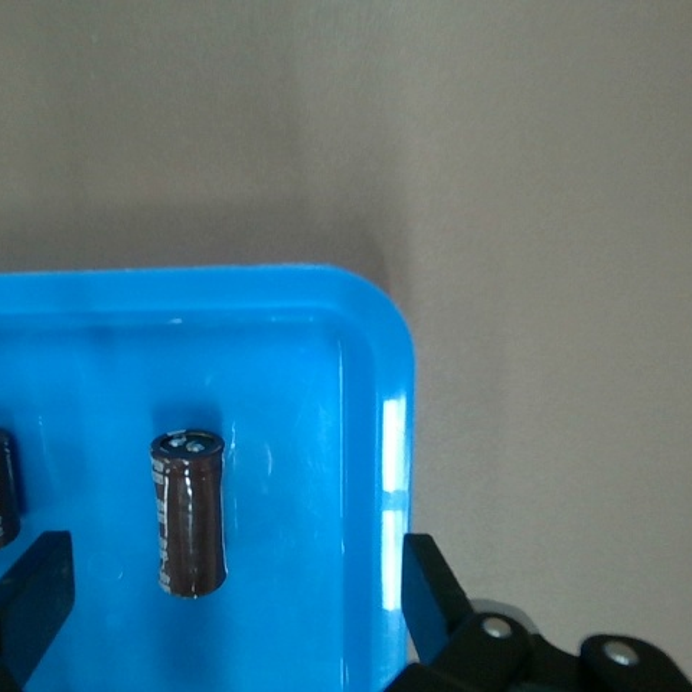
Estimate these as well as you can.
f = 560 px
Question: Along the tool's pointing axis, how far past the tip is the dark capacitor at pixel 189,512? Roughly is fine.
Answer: about 0.04 m

